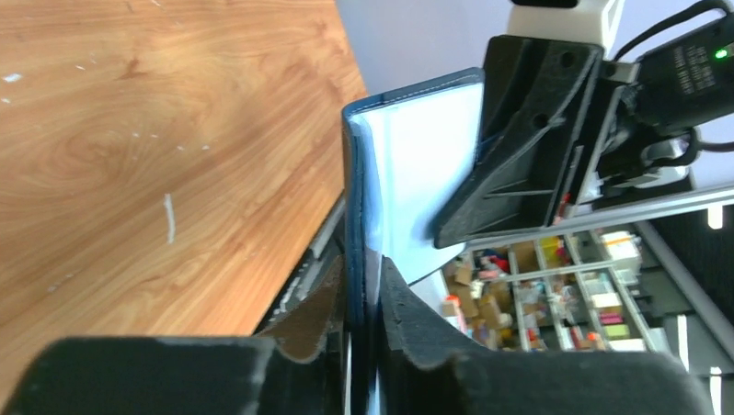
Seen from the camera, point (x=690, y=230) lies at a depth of 163.9 in.
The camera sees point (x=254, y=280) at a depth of 12.9 in.
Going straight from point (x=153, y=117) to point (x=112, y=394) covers 10.9 in.
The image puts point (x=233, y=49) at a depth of 14.6 in.
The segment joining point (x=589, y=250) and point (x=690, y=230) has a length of 40.0 in.
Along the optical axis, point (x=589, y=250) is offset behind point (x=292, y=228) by 174.5 in.
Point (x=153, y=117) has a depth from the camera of 10.5 in.
